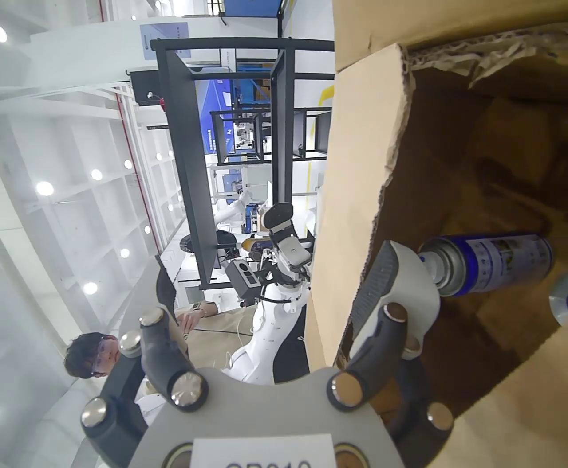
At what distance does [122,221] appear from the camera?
4.357 m

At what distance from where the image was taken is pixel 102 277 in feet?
12.916

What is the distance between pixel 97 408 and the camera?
0.060 metres

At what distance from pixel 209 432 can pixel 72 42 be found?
14.734ft

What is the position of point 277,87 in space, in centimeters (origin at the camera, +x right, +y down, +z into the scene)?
(-0.2, -56.6, 79.3)

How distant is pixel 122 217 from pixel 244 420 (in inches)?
211.93

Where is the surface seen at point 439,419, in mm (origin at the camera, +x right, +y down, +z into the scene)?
(49, 54, 61)

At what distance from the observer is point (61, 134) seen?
3197mm

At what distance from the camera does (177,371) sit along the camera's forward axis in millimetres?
64

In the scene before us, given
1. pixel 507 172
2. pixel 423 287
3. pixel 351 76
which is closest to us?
pixel 423 287

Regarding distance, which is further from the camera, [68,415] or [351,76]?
[68,415]

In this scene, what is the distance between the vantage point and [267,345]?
1.721ft

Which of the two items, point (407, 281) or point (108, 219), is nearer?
point (407, 281)

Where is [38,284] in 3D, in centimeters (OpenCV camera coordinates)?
(-350.1, 67.3, 299.1)

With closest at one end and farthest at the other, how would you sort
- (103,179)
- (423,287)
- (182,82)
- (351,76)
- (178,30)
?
(423,287), (351,76), (182,82), (178,30), (103,179)

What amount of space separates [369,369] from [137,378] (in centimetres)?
7.7

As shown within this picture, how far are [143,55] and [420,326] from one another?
4098mm

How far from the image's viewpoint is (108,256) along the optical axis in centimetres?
408.5

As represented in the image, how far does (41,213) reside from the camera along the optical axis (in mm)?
2955

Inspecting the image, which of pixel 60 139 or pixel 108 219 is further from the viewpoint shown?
pixel 108 219

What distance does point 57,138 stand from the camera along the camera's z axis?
313.4cm

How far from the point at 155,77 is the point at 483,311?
3.980 m

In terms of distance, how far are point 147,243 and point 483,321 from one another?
586.6 centimetres
